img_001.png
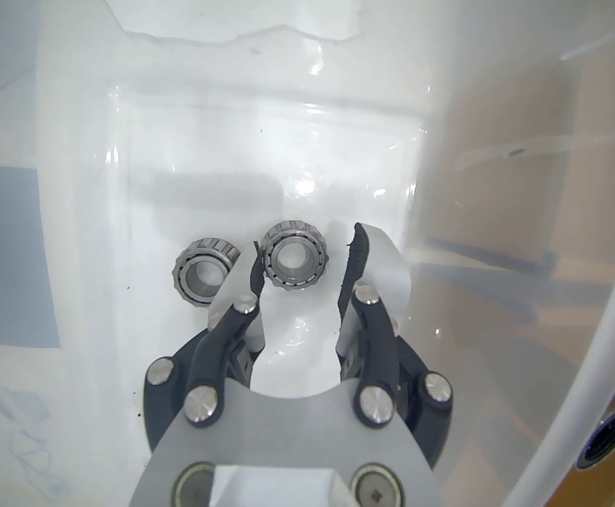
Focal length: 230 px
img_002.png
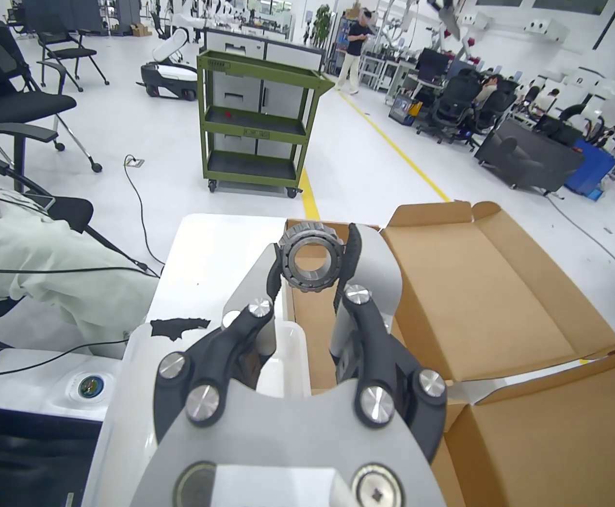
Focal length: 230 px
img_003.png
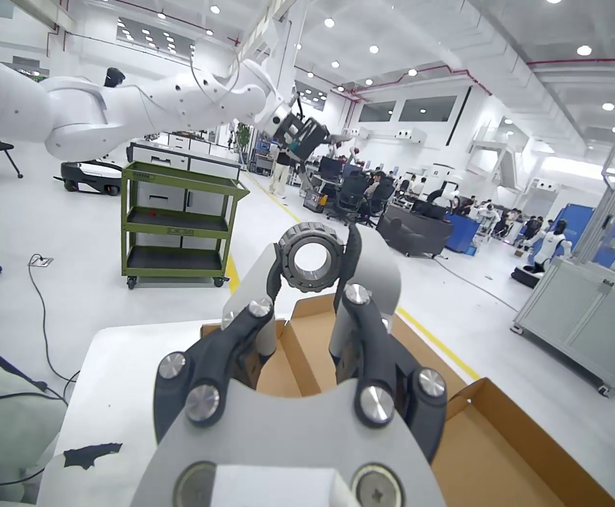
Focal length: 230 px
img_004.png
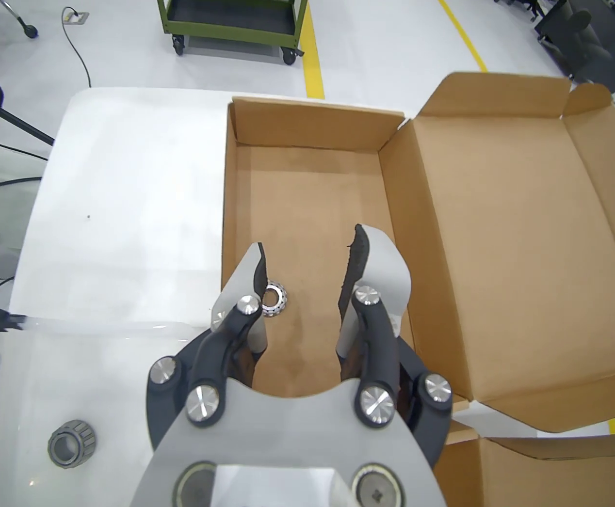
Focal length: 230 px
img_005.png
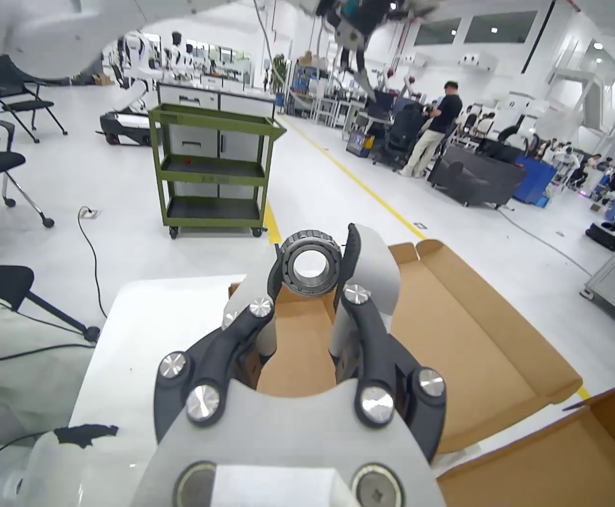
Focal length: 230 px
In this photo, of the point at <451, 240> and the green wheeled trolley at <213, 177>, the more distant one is the point at <451, 240>.
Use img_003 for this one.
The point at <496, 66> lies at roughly 138.4 inches from the camera.
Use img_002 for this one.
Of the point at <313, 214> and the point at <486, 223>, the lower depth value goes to the point at <486, 223>.
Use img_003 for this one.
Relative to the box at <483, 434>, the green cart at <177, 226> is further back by 44.4 inches.
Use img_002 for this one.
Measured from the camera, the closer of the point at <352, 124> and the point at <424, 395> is the point at <424, 395>.
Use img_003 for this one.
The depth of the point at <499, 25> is 116.9 inches.
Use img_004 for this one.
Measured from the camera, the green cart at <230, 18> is 41.1 inches away.
